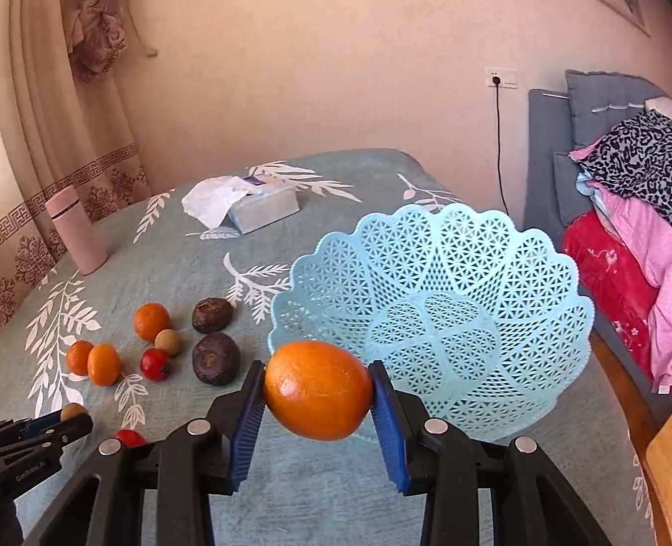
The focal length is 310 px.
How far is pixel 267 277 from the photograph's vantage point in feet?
1.046

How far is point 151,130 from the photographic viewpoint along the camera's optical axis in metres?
0.944

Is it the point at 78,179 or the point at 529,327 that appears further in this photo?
the point at 78,179

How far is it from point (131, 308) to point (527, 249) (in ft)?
1.375

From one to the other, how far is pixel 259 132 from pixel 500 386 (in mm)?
1123

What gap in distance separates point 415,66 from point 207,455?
4.223 ft

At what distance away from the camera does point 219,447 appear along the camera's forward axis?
0.219 ft

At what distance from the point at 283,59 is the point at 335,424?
116.7 centimetres

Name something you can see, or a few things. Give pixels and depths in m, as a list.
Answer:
- pale-blue lattice plastic basket (438, 246): 0.265 m

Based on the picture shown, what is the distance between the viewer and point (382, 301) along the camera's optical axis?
26.2 cm

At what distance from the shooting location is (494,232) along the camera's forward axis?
23.6cm

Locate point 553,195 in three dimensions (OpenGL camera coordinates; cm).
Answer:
(99.6, 36.7, -111.3)

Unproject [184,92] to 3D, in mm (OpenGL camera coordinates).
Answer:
(-545, 685, -896)

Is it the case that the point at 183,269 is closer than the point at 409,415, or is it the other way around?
the point at 409,415

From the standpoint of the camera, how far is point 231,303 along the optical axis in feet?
0.967

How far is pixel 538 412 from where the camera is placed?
11.1 centimetres

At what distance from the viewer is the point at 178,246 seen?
0.412m

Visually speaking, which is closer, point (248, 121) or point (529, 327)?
point (529, 327)
